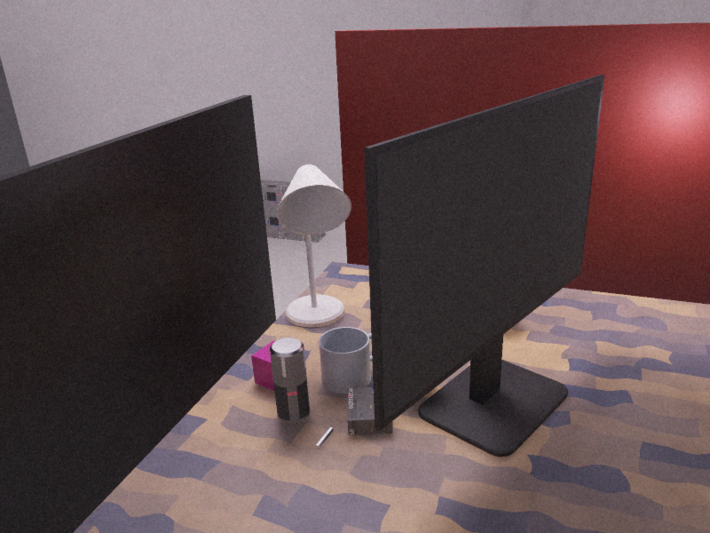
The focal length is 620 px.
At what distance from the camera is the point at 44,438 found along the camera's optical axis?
98.7cm

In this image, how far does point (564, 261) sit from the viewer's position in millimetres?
1074

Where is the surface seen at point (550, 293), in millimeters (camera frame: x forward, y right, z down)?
(1064, 338, 47)

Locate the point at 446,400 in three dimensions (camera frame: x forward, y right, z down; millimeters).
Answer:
(1011, 151, 219)

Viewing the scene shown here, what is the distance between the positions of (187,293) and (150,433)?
29.3 centimetres

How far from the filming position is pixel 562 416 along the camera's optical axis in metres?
0.977

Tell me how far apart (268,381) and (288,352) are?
161 millimetres

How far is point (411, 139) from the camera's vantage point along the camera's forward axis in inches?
26.27

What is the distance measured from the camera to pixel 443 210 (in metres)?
0.748

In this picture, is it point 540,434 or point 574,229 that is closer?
point 540,434

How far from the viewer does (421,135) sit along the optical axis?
0.678 metres

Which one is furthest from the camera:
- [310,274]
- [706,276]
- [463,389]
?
[706,276]

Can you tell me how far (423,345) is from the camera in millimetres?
794

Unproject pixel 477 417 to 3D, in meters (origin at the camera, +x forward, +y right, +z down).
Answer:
(0.969, 0.193, 0.236)

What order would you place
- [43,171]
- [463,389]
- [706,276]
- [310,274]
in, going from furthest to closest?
[706,276] → [310,274] → [463,389] → [43,171]

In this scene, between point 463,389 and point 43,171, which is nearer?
point 43,171

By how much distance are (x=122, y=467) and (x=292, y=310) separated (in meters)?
0.443

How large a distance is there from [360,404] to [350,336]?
0.157 metres

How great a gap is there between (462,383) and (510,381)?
0.082 metres

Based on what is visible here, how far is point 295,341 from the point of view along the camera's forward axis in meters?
0.962

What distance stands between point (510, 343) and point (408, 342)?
47.6cm

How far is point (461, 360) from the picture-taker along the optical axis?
2.889 feet
